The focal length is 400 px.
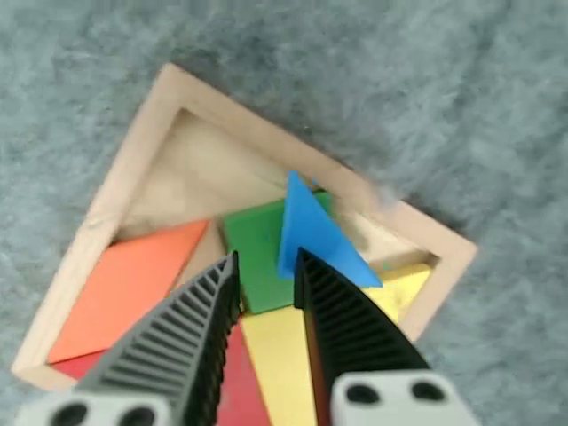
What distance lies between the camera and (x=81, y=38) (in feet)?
0.412

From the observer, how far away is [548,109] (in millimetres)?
133

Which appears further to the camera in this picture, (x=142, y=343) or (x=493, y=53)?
(x=493, y=53)

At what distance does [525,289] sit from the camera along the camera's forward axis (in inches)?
5.80

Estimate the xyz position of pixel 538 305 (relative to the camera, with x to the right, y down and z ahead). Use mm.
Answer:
(97, 36, 149)

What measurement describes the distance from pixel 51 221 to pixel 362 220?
0.106m

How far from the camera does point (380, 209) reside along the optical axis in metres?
0.134

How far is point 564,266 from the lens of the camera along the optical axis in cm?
14.6

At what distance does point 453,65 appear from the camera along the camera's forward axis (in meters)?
0.130

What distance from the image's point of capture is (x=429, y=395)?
0.075 m

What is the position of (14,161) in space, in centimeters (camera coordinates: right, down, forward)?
(-8.5, -1.6, 13.3)

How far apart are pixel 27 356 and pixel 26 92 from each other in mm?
89

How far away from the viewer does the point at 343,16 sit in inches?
4.98

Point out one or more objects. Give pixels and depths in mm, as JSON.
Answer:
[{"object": "blue triangle", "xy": [311, 226], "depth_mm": 128}, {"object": "tray", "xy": [178, 84], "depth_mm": 124}]

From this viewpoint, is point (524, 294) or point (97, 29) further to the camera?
point (524, 294)

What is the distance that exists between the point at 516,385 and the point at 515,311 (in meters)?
0.032

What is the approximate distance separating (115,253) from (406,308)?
0.100 metres

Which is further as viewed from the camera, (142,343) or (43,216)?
(43,216)
